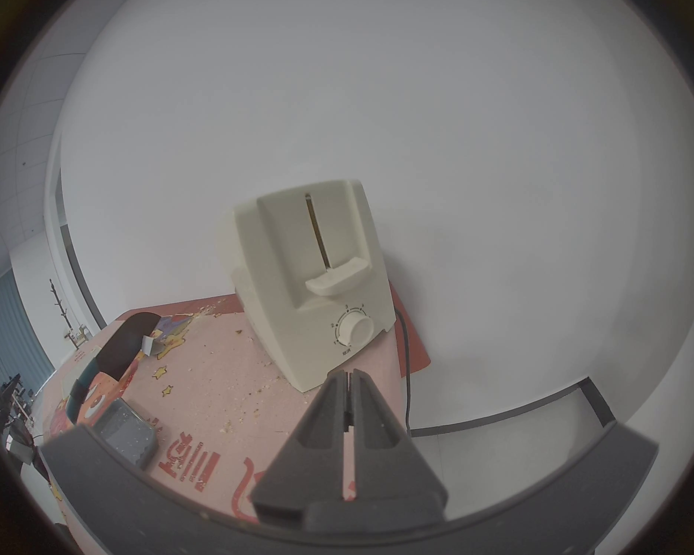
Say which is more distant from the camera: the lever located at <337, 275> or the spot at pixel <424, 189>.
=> The spot at pixel <424, 189>.
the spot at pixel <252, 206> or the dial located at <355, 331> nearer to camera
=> The spot at pixel <252, 206>.
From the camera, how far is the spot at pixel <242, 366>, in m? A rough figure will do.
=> 0.20 m.
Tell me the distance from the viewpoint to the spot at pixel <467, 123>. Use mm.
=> 226 mm.
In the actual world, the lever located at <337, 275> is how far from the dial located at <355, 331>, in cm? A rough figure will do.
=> 5 cm.
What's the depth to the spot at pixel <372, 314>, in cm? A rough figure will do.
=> 18 cm.
